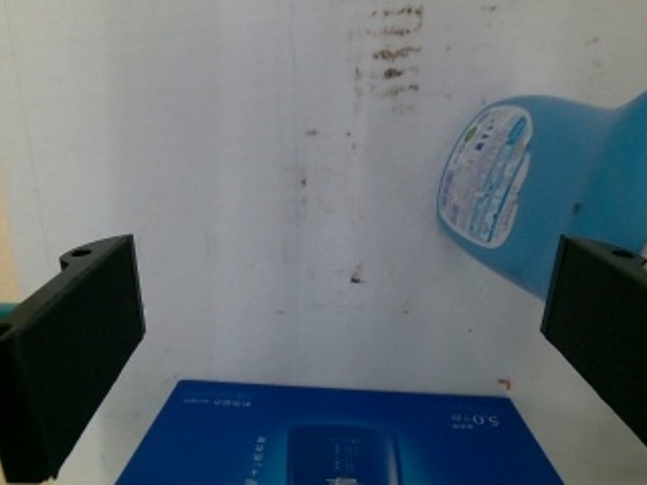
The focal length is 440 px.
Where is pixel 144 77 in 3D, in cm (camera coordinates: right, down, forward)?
(-11.5, -10.6, 27.5)

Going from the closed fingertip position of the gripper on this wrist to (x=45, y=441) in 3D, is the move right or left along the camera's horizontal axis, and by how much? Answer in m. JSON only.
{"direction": "left", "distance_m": 0.047}

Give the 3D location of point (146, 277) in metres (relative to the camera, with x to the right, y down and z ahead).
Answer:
(-0.128, 0.026, 0.311)

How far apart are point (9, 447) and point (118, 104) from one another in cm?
26.3

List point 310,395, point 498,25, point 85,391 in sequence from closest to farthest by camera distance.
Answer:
point 85,391 → point 498,25 → point 310,395

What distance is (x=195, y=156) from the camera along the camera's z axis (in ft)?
0.946

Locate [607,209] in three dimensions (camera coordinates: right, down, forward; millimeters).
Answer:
(82, -10, 130)

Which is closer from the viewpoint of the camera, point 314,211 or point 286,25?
point 286,25

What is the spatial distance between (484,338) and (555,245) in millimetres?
192

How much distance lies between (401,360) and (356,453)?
8.2cm

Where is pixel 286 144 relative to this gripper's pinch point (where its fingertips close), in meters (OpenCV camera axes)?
(-0.029, -0.072, 0.172)

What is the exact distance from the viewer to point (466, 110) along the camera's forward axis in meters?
0.280

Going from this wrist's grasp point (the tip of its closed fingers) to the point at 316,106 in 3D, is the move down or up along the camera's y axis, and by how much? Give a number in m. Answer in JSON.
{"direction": "up", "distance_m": 0.094}

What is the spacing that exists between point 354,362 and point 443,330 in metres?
0.069

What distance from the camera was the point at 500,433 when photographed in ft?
0.959

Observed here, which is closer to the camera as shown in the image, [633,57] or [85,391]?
[85,391]

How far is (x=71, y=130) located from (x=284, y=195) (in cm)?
14.8

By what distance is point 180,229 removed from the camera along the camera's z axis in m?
0.302

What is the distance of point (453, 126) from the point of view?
0.282 metres

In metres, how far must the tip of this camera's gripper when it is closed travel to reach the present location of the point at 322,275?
0.197

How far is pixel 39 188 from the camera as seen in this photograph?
0.966ft

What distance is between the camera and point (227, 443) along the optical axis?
26.7 cm

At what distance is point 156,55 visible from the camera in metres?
0.271

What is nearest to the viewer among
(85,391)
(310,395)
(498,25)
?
(85,391)

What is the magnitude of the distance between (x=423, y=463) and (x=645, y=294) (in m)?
0.222

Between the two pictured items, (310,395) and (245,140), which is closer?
(245,140)

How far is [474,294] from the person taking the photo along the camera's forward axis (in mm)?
312
